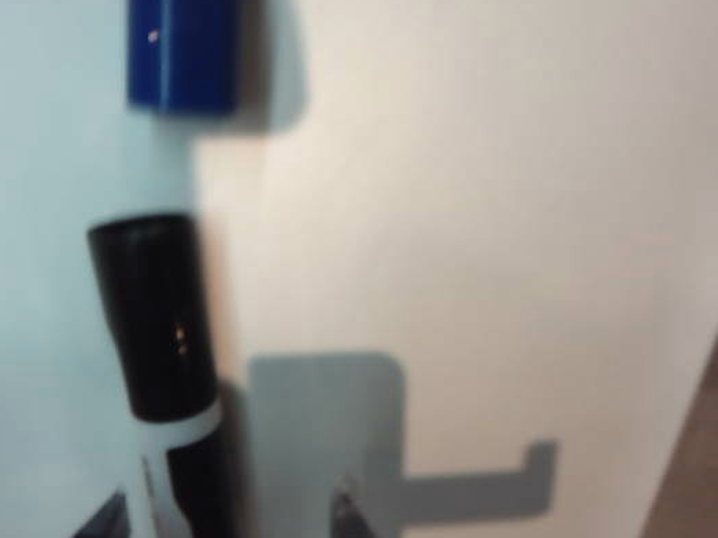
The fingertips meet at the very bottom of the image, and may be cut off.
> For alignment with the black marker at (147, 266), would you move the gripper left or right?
Left.
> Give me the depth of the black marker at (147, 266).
97mm.
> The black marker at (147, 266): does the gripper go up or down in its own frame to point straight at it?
Up.
